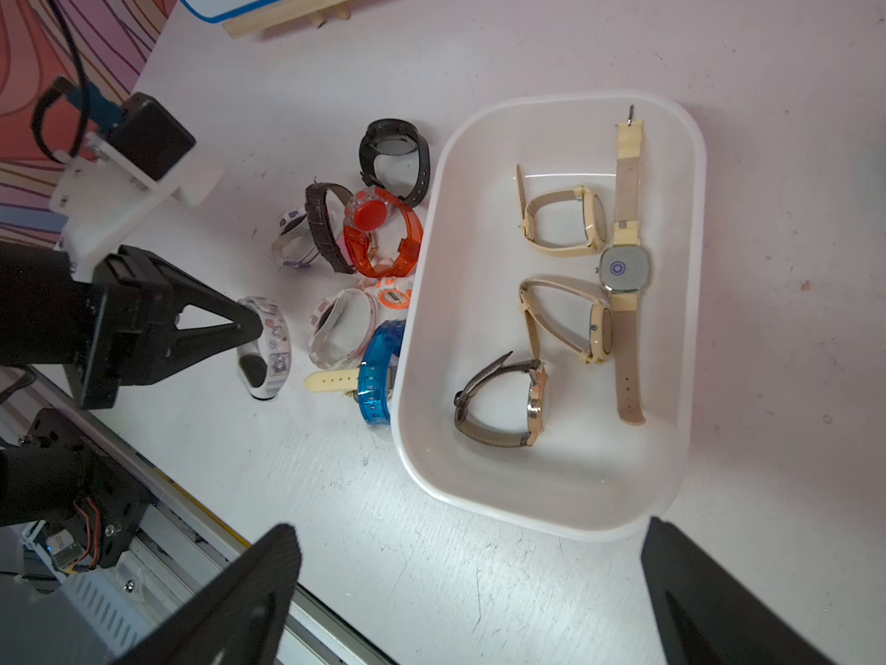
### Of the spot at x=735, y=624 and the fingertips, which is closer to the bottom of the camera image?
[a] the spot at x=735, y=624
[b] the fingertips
a

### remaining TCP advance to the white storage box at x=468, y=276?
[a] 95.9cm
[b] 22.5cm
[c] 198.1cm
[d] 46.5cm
b

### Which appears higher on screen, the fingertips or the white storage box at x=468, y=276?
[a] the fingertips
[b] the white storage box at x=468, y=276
b

